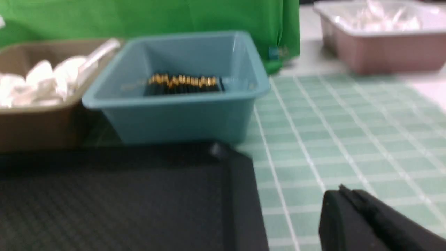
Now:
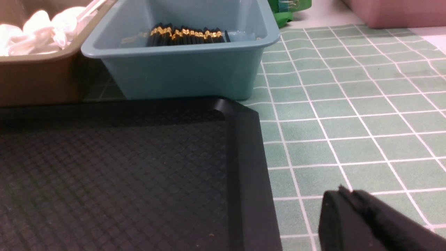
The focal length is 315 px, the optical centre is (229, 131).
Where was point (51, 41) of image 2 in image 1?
[53, 90]
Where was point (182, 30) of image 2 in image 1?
[179, 78]
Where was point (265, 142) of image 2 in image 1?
[259, 186]
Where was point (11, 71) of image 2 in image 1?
[14, 119]
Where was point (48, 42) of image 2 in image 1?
[50, 91]
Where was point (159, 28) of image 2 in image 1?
[157, 76]
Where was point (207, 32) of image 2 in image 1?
[202, 80]
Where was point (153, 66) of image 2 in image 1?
[151, 113]
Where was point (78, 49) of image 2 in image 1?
[79, 100]
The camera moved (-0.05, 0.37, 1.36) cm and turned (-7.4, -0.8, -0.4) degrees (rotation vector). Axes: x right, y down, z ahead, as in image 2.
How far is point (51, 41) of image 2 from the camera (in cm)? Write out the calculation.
In image 1: (53, 90)
Lens distortion: small
With the camera's turn undone = (53, 90) rotated by (7.4, 0.8, 0.4) degrees = (55, 47)
Shift in y = 47 − 41 = 6 px, too small to triangulate
Estimated depth ≈ 43.8 cm
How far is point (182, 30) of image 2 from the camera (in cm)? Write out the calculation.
In image 1: (179, 78)
Lens distortion: small
With the camera's turn undone = (179, 78) rotated by (7.4, 0.8, 0.4) degrees = (183, 35)
Shift in y = 35 − 30 = 5 px, too small to triangulate
Estimated depth ≈ 58.2 cm
